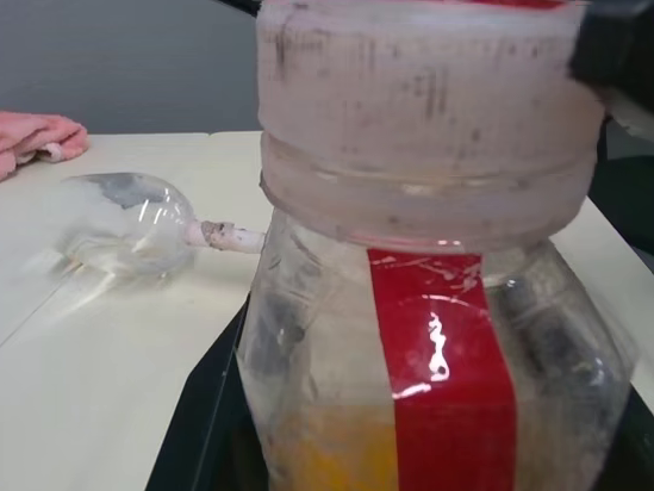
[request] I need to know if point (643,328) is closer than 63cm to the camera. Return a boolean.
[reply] True
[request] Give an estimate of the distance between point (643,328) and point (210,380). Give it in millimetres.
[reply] Approx. 296mm.
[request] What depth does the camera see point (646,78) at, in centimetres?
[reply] Approx. 6.0cm.
